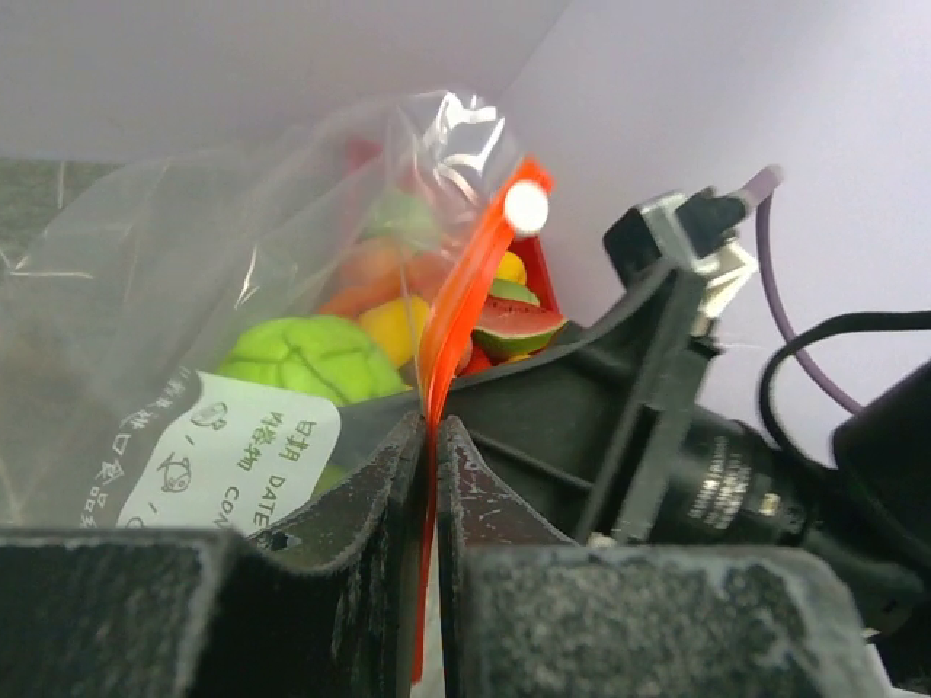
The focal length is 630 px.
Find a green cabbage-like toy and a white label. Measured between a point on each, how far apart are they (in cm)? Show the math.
Green cabbage-like toy: pixel (348, 364), depth ≈ 18.7 cm
White label: pixel (242, 451), depth ≈ 15.4 cm
Gap in the image plane ≈ 2.9 cm
Depth gap = 18.7 − 15.4 = 3.3 cm
Total distance = √(gap in the image plane² + depth gap²) = √(2.9² + 3.3²) = 4.4 cm
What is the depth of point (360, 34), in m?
0.651
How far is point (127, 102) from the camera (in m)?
0.571
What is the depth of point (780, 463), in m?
0.217
